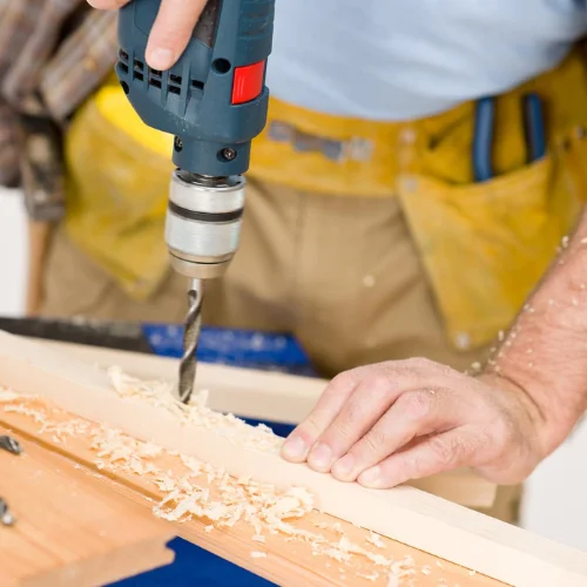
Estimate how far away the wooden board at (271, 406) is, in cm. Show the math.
Endpoints: (42, 340), (480, 506)
Real size ≈ 33.3 cm
Size in pixels = sqrt((480 - 42)^2 + (506 - 340)^2) = 468 px
Focal length ≈ 2140 px
Distance = focal length * real size / size in pixels = 2140 * 33.3 / 468 = 152.3 cm
